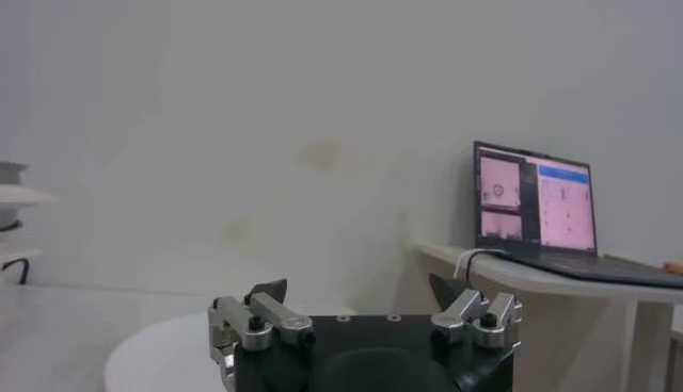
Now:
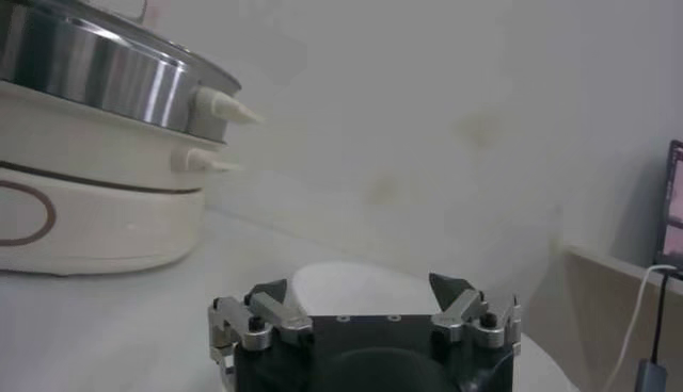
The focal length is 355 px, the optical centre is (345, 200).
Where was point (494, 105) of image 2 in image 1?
[326, 133]
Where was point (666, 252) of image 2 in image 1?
[484, 235]
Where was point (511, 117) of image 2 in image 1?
[343, 141]
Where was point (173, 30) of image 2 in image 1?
out of view
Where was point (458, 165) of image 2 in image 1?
[305, 192]
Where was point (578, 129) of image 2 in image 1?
[401, 143]
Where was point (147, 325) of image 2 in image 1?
out of view
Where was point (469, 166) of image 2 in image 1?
[314, 192]
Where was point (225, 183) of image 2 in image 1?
[61, 257]
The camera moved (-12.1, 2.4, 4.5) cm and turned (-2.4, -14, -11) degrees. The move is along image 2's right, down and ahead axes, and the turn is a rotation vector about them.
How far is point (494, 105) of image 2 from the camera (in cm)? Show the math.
In image 1: (326, 133)
Lens distortion: small
Corrected for the turn = (326, 133) rotated by (2.4, 14, 11) degrees = (428, 122)
Parallax in x = 428 - 494 = -66 px
Pixels from centre = 428 - 345 = 83 px
Depth = (focal length * move right - pixels from centre * move ahead) / parallax = (355 * (-12.1) - 83 * 4.5) / (-66) = (-4295.5 - 373.5) / (-66) = -4669 / (-66) = 70.7 cm
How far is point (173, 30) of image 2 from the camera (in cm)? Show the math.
In image 1: out of view, so can't triangulate
Depth ≈ 70.1 cm
